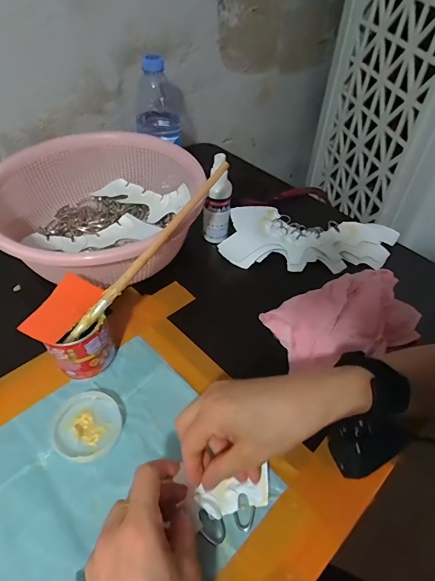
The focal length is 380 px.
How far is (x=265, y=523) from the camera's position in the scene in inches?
12.95

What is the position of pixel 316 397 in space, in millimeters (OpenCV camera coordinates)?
(77, 83, 296)

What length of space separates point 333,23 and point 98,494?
0.930 m

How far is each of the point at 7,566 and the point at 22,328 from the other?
19.4 cm

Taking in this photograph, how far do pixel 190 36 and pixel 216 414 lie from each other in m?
0.653

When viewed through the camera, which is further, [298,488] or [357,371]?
[298,488]

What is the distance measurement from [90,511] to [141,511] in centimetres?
10.7

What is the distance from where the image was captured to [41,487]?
0.339m

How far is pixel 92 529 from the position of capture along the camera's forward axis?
1.042 ft

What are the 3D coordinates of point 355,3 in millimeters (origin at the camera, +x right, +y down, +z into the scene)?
(262, -542, 719)

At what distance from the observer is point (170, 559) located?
0.239 meters

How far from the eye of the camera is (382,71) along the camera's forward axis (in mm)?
663

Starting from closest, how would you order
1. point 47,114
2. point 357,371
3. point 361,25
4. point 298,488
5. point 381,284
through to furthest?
1. point 357,371
2. point 298,488
3. point 381,284
4. point 47,114
5. point 361,25

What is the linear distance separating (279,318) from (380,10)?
584 millimetres

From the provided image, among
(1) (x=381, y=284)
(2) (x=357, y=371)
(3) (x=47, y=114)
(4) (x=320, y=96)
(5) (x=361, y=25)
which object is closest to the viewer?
(2) (x=357, y=371)

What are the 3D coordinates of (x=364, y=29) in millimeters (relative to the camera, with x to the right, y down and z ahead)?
(269, -478, 697)

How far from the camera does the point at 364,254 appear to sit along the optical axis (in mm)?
541

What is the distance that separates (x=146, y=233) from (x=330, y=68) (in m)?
0.591

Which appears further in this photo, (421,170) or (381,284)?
(421,170)

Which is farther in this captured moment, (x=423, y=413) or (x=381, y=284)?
(x=381, y=284)

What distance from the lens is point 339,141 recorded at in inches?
33.02

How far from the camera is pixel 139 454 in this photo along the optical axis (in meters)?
0.362

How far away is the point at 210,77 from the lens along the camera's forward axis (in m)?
0.748
